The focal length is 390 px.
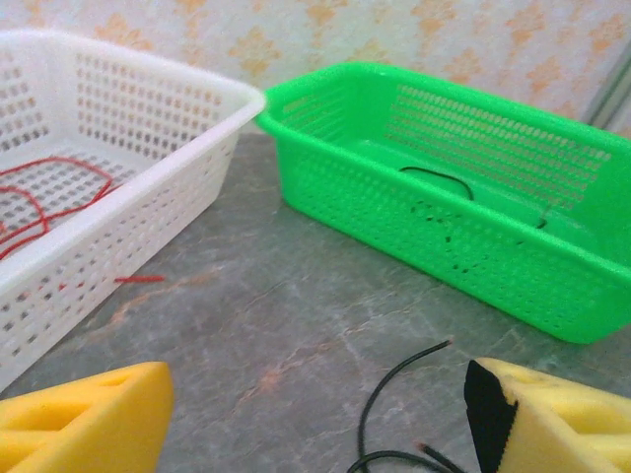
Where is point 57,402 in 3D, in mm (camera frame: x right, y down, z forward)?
(-48, 31, 73)

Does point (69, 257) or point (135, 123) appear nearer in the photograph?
point (69, 257)

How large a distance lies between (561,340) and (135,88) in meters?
0.435

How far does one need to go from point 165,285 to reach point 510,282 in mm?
258

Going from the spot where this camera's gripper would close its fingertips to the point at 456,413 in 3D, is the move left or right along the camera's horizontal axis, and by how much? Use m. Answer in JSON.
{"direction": "right", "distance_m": 0.092}

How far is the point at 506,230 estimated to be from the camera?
0.804 ft

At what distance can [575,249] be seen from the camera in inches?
9.11

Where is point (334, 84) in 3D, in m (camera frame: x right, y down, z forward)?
(0.027, -0.175, 0.441)

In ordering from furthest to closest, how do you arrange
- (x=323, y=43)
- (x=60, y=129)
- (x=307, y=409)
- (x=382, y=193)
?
(x=323, y=43) → (x=60, y=129) → (x=382, y=193) → (x=307, y=409)

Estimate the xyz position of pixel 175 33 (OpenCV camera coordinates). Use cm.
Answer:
(-14.6, -21.8, 41.3)

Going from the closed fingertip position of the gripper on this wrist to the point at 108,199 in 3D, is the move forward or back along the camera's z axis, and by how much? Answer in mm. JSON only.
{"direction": "forward", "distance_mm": 100}

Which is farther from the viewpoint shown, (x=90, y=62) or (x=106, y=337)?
(x=90, y=62)

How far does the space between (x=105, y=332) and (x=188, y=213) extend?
0.113 m

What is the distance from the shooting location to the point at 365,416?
235mm

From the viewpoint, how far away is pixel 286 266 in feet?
1.066

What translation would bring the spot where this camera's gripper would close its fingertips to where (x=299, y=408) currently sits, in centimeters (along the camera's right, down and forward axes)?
(-0.8, 6.9, 14.1)

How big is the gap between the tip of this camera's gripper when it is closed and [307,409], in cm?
15.7

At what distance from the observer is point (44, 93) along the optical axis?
1.259ft

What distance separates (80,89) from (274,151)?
211 millimetres

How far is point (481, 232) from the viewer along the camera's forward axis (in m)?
0.266

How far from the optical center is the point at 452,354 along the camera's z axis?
28.1 centimetres

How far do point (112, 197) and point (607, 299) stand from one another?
30.2cm

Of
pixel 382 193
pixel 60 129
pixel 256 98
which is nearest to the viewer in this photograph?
pixel 382 193

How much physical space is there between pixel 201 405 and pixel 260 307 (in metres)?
0.081

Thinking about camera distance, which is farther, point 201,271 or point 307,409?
point 201,271

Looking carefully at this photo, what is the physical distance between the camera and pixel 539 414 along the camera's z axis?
2.55 inches

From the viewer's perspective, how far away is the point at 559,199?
438 mm
